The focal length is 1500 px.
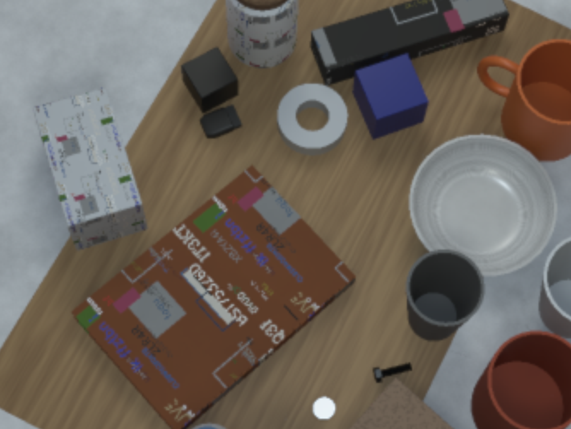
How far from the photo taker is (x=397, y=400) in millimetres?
1300

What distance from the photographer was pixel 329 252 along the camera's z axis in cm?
137.8

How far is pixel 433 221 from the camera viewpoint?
140.1 cm

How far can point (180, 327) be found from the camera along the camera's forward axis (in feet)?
4.445

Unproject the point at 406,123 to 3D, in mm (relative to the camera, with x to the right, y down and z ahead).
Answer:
(115, -86, 1426)

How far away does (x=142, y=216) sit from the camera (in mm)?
1365

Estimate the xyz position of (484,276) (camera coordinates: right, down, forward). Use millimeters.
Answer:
(181, 57, 1361)

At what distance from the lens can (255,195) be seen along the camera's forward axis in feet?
4.574

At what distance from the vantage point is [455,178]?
1.418m

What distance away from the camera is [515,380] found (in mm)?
1360

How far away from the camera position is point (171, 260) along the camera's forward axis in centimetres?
137.4
